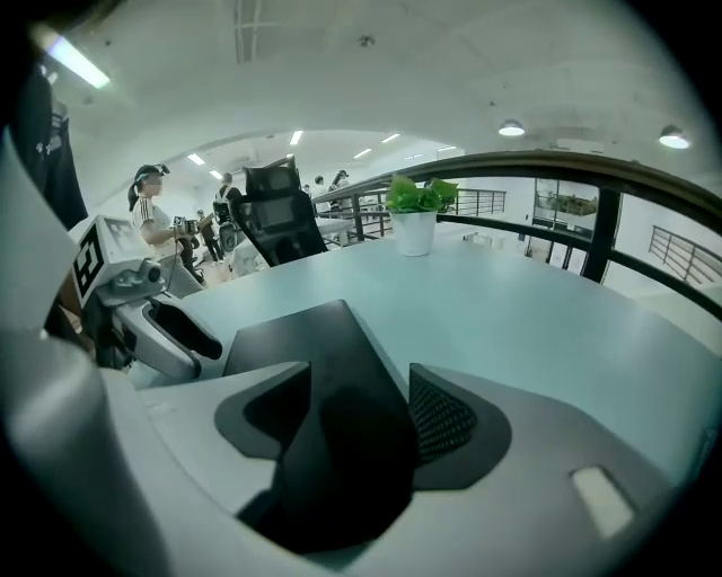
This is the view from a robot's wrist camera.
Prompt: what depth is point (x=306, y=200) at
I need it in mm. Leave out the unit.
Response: 963

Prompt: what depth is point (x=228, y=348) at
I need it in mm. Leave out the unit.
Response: 185

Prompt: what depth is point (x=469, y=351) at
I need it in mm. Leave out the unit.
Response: 142

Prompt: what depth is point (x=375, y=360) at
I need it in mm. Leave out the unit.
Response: 138

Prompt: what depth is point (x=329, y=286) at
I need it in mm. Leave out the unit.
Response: 307

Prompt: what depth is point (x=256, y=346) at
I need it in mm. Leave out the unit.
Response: 143

